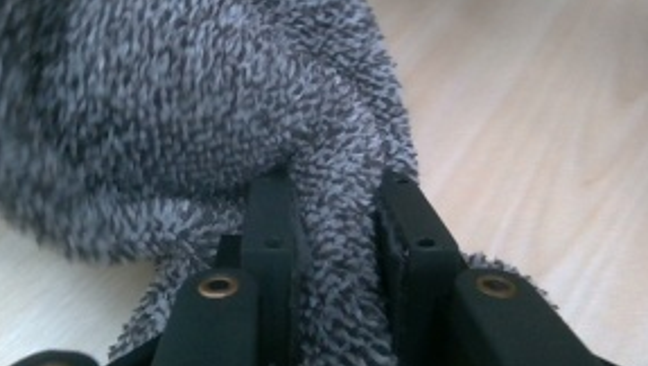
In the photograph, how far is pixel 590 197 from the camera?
17.4cm

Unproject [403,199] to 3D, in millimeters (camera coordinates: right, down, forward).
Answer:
(14, 3, 90)

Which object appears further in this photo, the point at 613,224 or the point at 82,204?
the point at 613,224

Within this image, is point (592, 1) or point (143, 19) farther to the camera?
point (592, 1)

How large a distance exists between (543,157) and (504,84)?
3.0 centimetres

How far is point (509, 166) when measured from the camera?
0.556 feet

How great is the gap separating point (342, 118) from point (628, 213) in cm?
12.8

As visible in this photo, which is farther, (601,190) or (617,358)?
(601,190)

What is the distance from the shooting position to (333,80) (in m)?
0.099

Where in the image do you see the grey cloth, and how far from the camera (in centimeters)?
(143, 77), 8.1 centimeters

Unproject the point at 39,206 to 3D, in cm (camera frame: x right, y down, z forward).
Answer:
(-4.8, 0.4, 7.9)

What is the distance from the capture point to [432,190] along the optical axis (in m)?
0.157

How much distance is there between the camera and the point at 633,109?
0.196 meters

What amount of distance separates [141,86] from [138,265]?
51mm

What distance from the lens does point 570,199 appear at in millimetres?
171

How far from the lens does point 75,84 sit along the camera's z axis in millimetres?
77

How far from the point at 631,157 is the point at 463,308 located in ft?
0.496

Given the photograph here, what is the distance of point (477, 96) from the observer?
0.177 metres
